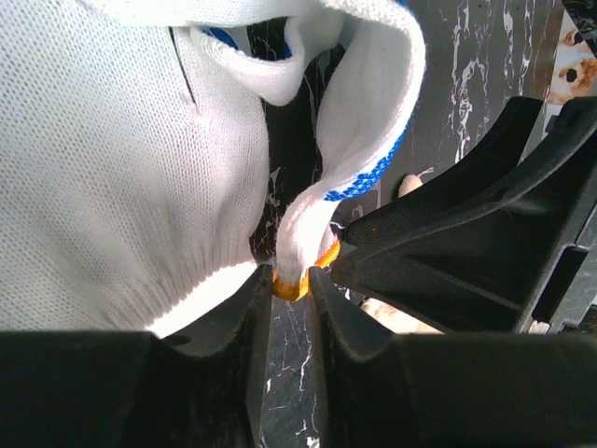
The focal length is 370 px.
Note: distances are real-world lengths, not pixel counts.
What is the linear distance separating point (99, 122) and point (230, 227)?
6.3 cm

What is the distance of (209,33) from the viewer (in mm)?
127

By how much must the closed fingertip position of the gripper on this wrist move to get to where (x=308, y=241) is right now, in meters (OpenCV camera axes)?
(0.008, -0.013, 0.001)

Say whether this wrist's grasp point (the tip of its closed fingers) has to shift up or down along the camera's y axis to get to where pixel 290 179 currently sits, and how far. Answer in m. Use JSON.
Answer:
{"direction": "up", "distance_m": 0.042}

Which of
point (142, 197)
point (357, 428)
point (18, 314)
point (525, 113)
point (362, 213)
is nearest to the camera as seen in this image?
point (357, 428)

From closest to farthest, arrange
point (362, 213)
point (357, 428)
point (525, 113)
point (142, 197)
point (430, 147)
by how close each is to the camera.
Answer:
point (357, 428)
point (142, 197)
point (525, 113)
point (362, 213)
point (430, 147)

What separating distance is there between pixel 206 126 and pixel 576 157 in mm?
132

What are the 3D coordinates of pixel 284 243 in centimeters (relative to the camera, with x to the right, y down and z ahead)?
(-0.3, 0.6, 14.9)

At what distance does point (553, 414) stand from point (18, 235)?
0.126m

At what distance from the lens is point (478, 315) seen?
6.19 inches

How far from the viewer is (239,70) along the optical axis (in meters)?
0.133

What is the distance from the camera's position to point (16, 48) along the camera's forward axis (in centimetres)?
9.2

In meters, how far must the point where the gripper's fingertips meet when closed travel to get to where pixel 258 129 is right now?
0.060

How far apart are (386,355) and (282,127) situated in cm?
13.9

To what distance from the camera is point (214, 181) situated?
14.3 centimetres

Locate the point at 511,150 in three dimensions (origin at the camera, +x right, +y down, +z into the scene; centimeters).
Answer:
(11.0, -3.8, 18.1)

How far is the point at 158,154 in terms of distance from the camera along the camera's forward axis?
0.126 m

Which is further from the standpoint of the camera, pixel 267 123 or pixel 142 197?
pixel 267 123

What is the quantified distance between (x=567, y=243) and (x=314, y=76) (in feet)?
0.407

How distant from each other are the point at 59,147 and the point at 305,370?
0.610 feet

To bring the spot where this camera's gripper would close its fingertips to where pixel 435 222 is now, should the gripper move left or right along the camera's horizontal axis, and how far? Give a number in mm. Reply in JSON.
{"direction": "right", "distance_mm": 60}

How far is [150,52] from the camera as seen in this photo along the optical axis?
117 millimetres

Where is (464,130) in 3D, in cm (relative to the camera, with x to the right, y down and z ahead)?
(14.6, -8.2, 30.7)

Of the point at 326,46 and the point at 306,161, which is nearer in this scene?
the point at 326,46

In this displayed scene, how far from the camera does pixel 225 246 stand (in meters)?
0.156

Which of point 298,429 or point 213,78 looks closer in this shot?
point 213,78

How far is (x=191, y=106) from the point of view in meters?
0.130
